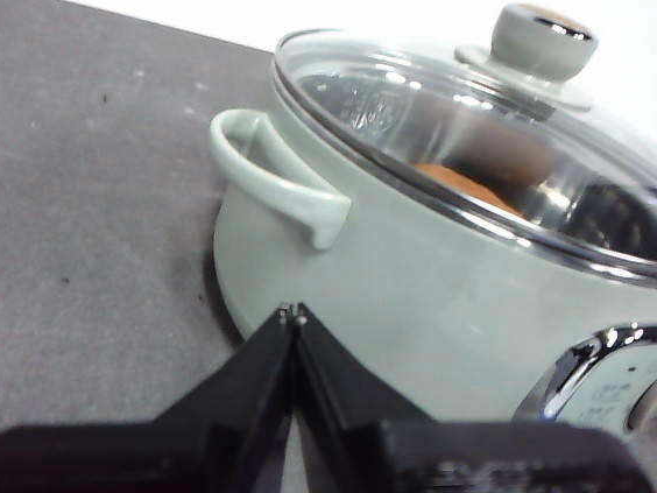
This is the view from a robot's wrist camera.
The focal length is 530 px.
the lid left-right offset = 16.0 cm to the right
